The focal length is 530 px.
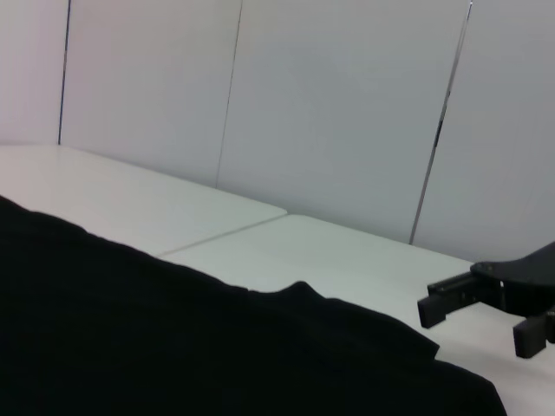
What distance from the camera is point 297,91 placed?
889mm

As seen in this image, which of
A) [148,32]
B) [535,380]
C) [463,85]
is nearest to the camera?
[535,380]

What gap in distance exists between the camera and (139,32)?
100.1 centimetres

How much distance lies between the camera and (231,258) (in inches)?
24.63

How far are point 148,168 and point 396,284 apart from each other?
1.933 ft

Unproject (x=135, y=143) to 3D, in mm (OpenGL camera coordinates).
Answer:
(-268, 134, -1045)

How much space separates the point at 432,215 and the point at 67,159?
65.8 centimetres

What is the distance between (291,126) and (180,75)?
24.1 cm

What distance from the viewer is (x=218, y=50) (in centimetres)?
94.0

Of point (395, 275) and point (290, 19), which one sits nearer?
point (395, 275)

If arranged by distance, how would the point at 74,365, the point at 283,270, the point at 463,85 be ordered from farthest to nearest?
the point at 463,85 → the point at 283,270 → the point at 74,365

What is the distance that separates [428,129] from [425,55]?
111 mm

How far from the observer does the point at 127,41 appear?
1.014m

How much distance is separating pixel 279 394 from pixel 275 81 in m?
0.640

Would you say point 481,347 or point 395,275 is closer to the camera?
point 481,347

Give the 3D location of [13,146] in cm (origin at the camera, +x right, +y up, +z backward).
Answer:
(-49.0, 12.3, -101.4)

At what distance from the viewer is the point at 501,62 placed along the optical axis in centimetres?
75.9

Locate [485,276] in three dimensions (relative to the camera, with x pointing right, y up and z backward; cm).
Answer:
(17.2, -5.3, -43.0)

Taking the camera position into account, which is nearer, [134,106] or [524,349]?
[524,349]

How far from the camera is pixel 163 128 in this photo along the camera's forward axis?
3.326ft

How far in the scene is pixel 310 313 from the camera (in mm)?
484

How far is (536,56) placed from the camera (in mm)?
740

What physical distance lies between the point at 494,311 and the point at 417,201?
0.864 feet
